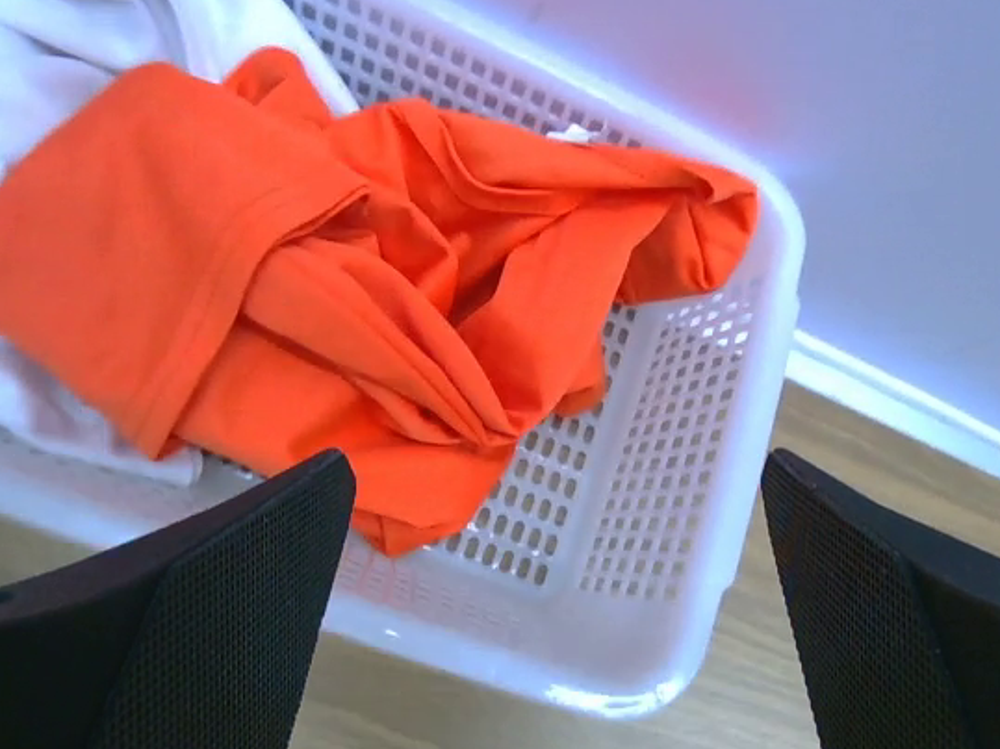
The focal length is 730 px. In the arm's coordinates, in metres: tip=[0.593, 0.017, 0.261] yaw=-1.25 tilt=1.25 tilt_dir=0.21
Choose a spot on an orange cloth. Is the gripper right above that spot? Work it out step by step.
Orange cloth: at (268, 280)
Going straight down, the gripper lands at: (431, 566)
Error right in the image ≈ -0.077 m
Error up in the image ≈ 0.091 m
Image right, in the arm's axes = (cos(yaw), sin(yaw)) = (cos(-1.25), sin(-1.25)) = (0.315, -0.949)
Image up, in the arm's axes = (-sin(yaw), cos(yaw)) = (0.949, 0.315)
Move = error right × image right + error up × image up = -0.077 × (0.315, -0.949) + 0.091 × (0.949, 0.315) = (0.062, 0.102) m
New position = tip + move = (0.593, 0.017) + (0.062, 0.102) = (0.655, 0.119) m
Length of the move = √(0.062² + 0.102²) = 0.119 m
Lined up (within 0.02 m)? 0.119 ≥ 0.02, so no
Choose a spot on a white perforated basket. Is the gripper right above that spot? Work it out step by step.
White perforated basket: at (576, 596)
Going straight down, the gripper lands at: (431, 566)
Error right in the image ≈ 0.070 m
Error up in the image ≈ -0.013 m
Image right, in the arm's axes = (cos(yaw), sin(yaw)) = (cos(-1.25), sin(-1.25)) = (0.315, -0.949)
Image up, in the arm's axes = (-sin(yaw), cos(yaw)) = (0.949, 0.315)
Move = error right × image right + error up × image up = 0.070 × (0.315, -0.949) + (-0.013) × (0.949, 0.315) = (0.010, -0.071) m
New position = tip + move = (0.593, 0.017) + (0.010, -0.071) = (0.603, -0.054) m
Length of the move = √(0.010² + (-0.071)²) = 0.072 m
Lined up (within 0.02 m)? 0.072 ≥ 0.02, so no
